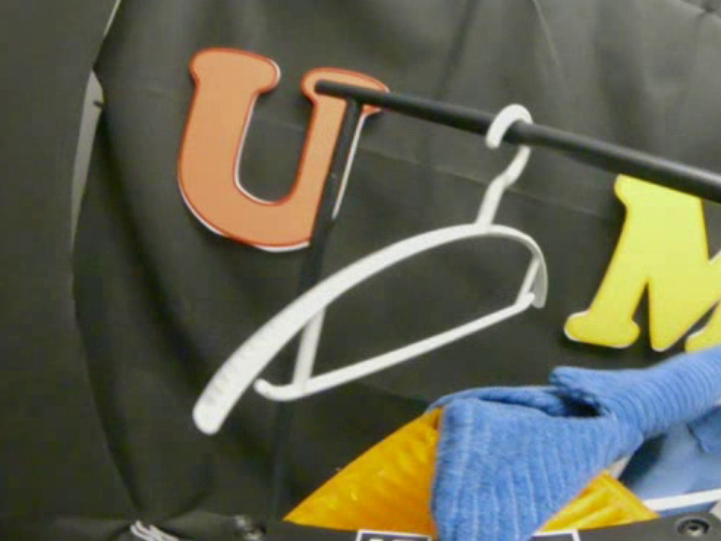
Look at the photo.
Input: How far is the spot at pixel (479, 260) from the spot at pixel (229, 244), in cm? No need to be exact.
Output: ~33 cm
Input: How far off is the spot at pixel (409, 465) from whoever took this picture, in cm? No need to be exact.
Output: ~11 cm
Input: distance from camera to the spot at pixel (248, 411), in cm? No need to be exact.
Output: ~72 cm
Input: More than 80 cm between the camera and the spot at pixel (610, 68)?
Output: No
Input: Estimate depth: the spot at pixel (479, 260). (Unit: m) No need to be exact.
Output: ~0.55 m
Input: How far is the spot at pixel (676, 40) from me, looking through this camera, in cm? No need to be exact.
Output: ~42 cm
